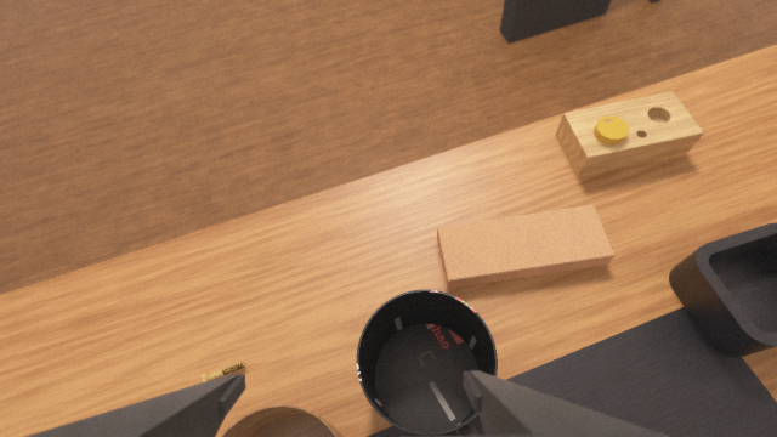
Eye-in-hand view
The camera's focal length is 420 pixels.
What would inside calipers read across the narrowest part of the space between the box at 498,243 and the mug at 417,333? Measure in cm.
3
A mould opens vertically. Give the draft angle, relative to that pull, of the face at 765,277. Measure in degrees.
90
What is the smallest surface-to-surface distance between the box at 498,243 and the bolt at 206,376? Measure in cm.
18
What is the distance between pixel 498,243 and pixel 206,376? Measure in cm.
27
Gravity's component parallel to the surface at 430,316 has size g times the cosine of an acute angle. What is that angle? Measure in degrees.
2
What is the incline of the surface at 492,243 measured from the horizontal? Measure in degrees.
0
